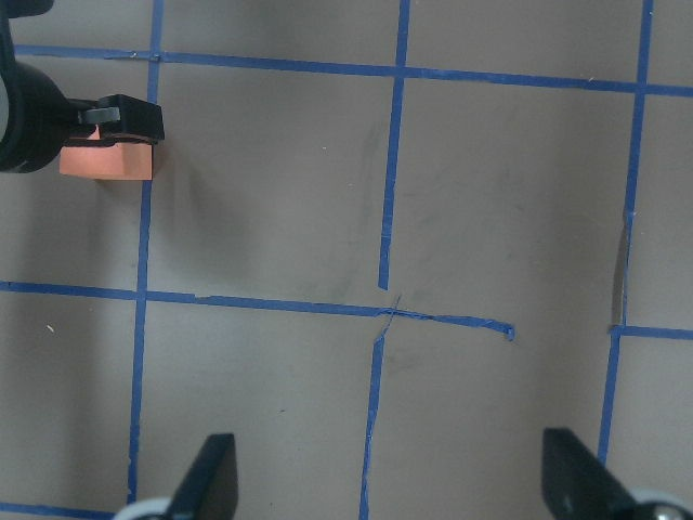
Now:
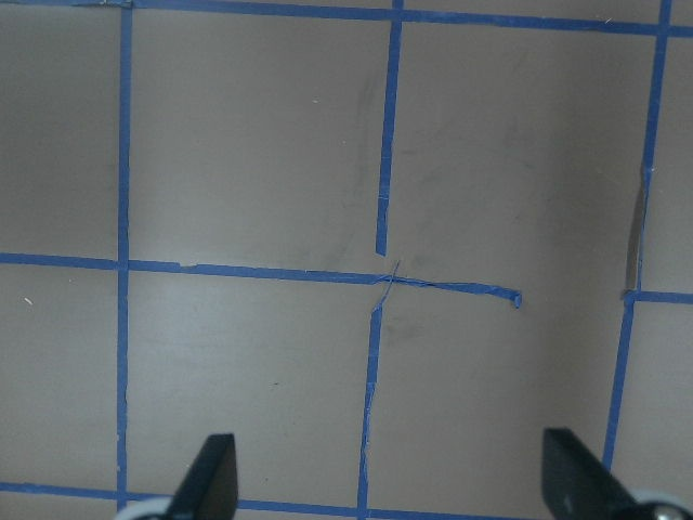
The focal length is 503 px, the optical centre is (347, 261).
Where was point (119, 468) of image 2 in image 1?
[130, 492]
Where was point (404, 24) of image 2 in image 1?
[406, 80]
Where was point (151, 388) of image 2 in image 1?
[163, 413]
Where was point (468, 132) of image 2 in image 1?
[464, 177]
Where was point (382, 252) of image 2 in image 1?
[384, 287]
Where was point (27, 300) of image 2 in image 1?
[49, 328]
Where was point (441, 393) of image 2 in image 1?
[439, 421]
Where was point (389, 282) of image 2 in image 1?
[390, 314]
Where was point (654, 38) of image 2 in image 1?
[633, 95]
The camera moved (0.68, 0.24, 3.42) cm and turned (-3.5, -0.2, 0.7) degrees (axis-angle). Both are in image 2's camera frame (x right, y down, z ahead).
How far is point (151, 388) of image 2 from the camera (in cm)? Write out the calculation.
Same point in image 1: (163, 413)
Lens distortion: small
Without the rotation = (163, 413) rotated by (3.5, 0.2, -0.7) degrees = (170, 382)
Disparity in x = 170 − 151 = 19 px
Pixels from centre = 170 − 347 = -177 px
Depth = (focal length × move right − pixels from centre × move ahead) / disparity = (503 × 0.68 − (-177) × 3.42) / 19 = (342.04 − (-605.34)) / 19 = 947.38 / 19 = 49.9 cm
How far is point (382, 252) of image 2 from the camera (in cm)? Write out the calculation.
Same point in image 1: (384, 287)
Lens distortion: small
Without the rotation = (384, 287) rotated by (3.5, 0.2, -0.7) degrees = (386, 256)
Disparity in x = 386 − 382 = 4 px, too small to triangulate
Depth by eye ≈ 47.3 cm
